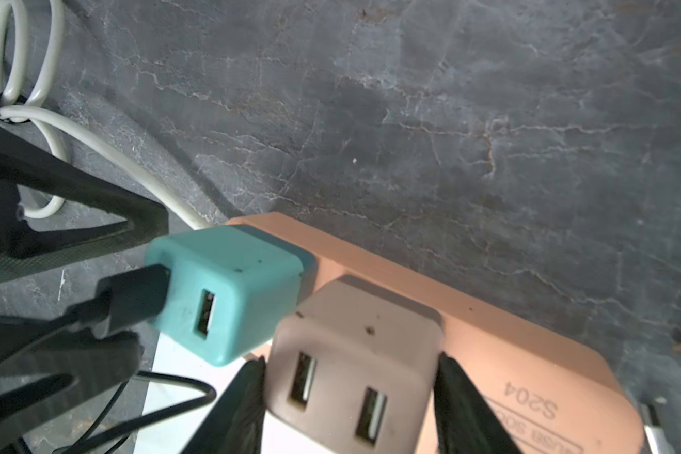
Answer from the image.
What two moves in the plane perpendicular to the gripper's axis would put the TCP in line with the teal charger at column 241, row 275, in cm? It's 3.2 cm left and 2.1 cm up in the gripper's frame.
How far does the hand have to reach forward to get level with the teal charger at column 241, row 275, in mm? Roughly 14 mm.
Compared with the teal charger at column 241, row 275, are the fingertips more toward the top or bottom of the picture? The fingertips are nearer the bottom of the picture than the teal charger at column 241, row 275.
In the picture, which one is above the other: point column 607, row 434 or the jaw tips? In the picture, the jaw tips are above point column 607, row 434.
